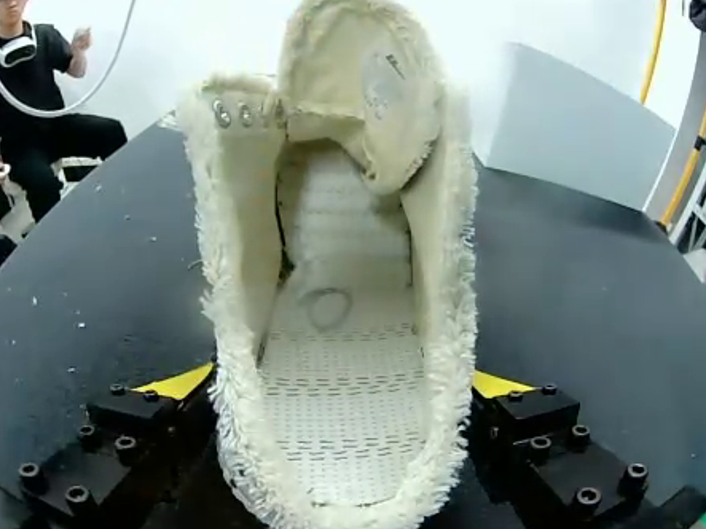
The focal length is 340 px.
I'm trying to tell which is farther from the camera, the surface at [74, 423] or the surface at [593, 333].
surface at [593, 333]

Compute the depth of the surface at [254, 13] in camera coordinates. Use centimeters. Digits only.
112.0

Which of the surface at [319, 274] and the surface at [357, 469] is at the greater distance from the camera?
surface at [319, 274]

